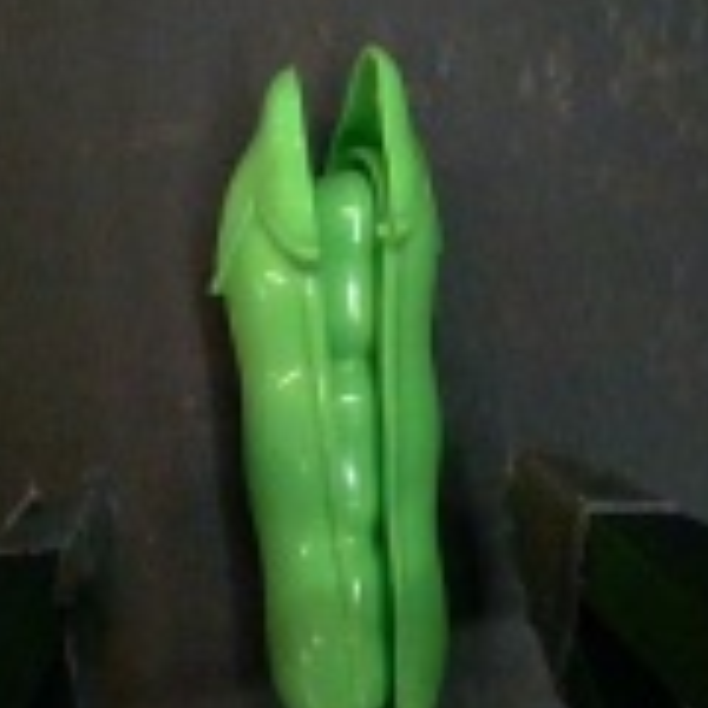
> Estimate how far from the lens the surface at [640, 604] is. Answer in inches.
4.2 inches
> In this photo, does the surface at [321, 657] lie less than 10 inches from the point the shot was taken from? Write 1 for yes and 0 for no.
1
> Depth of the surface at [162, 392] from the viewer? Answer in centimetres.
15.8 centimetres
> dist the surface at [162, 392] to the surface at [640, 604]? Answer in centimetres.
8.4 centimetres
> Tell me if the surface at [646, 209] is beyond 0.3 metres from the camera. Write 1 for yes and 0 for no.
0
